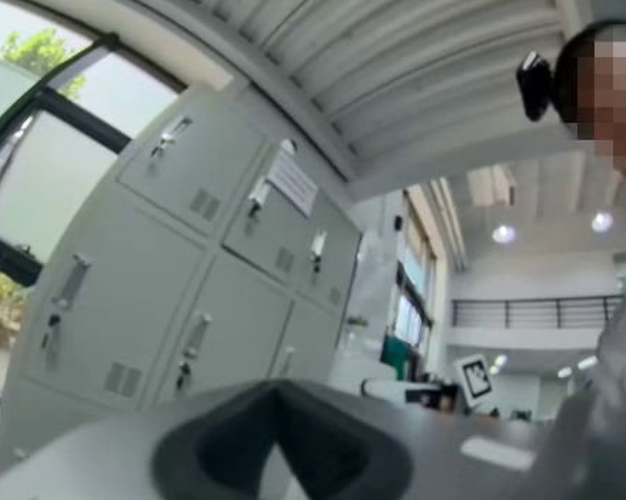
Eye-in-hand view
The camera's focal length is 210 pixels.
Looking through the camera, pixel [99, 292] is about 0.3 m away.
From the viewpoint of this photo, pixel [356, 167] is 2.0 m away.
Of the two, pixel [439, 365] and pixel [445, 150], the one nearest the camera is pixel [445, 150].
